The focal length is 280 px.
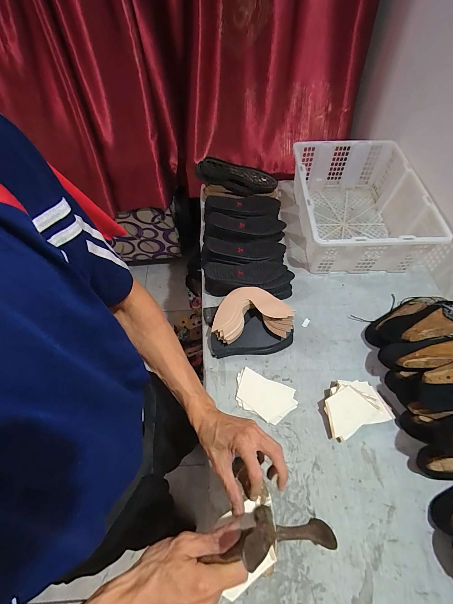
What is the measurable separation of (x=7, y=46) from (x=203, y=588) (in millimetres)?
1439

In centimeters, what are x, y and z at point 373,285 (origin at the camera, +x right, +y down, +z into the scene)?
(43.4, -4.9, 82.0)

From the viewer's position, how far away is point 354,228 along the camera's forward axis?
94.0cm

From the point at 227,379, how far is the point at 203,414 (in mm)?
237

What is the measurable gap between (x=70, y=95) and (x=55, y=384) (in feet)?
3.833

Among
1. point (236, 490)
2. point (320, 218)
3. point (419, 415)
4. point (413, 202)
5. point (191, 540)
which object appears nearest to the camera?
point (191, 540)

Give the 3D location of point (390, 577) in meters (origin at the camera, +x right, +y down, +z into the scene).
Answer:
(0.286, 0.479, 0.484)

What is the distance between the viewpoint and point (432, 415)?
1.789 feet

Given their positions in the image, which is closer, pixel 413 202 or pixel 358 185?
pixel 413 202

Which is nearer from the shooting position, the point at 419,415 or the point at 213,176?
the point at 419,415

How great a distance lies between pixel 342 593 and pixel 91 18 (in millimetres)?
1619

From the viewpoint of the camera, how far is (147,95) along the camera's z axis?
3.578 feet

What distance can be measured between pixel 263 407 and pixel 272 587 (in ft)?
0.968

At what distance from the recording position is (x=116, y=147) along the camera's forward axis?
117.7cm

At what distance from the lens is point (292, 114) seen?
112.3cm

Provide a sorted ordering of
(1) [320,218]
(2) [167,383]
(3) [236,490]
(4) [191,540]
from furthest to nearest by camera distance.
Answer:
(1) [320,218], (2) [167,383], (3) [236,490], (4) [191,540]

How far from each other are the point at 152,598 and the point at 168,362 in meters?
0.260

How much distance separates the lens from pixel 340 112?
3.397 feet

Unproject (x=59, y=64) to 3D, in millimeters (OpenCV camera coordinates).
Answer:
(-549, -782, 916)

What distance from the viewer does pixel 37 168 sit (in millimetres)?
222

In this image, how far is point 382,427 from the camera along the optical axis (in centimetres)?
60.8

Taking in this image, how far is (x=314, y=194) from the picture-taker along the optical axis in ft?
3.404

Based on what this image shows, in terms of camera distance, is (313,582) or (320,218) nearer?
(313,582)
